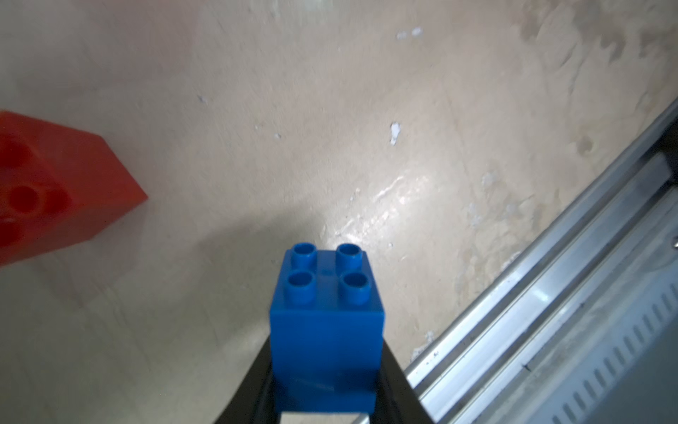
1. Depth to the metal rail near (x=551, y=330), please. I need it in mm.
160mm
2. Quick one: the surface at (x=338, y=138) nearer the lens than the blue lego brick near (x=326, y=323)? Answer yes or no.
no
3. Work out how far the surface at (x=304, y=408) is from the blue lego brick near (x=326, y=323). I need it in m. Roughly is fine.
0.03m
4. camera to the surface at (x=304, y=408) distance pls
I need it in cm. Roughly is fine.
7cm
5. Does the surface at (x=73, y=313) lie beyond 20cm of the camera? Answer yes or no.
no
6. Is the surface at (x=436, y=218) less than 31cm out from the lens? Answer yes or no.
yes
